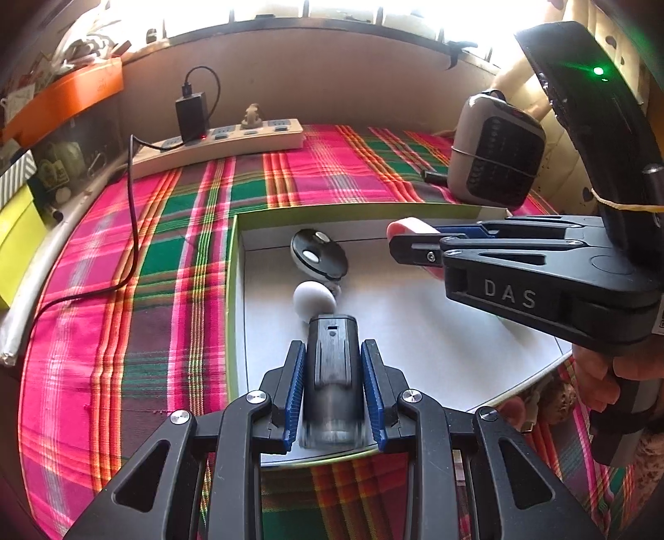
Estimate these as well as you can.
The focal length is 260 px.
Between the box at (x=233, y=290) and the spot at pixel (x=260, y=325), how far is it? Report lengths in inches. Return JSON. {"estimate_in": 1.1}
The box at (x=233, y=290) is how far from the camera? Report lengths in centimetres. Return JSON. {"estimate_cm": 12.5}
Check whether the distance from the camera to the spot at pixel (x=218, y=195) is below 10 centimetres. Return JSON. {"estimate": false}
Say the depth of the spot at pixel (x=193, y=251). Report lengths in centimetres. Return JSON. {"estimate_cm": 17.7}
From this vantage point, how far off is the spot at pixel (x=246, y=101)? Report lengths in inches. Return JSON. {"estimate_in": 14.7}
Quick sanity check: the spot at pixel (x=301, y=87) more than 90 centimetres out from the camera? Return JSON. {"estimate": false}
